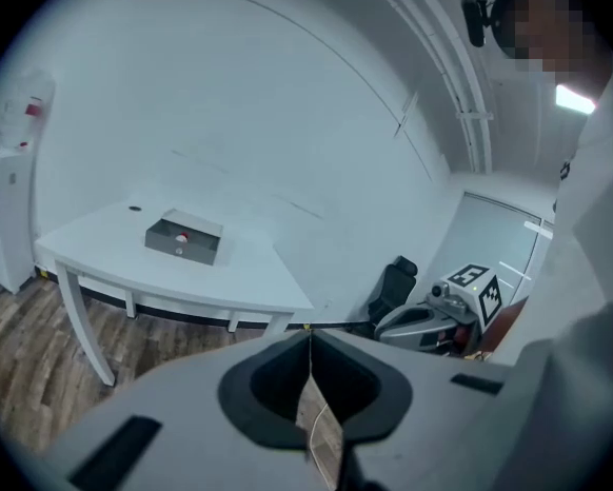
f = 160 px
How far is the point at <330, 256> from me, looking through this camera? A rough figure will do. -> roughly 120 cm
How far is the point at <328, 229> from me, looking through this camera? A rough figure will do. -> roughly 109 cm
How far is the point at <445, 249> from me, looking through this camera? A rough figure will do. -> roughly 156 cm
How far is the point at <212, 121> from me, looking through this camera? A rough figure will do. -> roughly 58 cm
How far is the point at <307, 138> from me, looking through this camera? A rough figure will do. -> roughly 80 cm
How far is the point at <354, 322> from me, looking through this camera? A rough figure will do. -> roughly 183 cm
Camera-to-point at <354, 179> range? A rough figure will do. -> roughly 103 cm
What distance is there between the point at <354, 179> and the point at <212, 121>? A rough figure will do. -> roughly 90 cm
